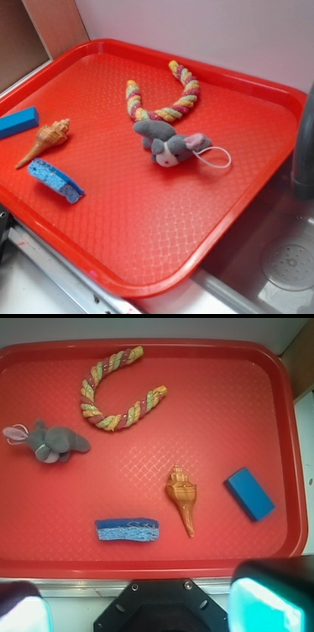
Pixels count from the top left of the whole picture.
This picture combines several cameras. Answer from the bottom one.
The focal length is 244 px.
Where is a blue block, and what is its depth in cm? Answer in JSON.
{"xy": [249, 494], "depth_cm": 32.3}
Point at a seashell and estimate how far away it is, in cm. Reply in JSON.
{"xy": [182, 499], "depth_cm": 31.8}
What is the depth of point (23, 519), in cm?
33.4
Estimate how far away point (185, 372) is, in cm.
35.6
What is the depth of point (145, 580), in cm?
30.9
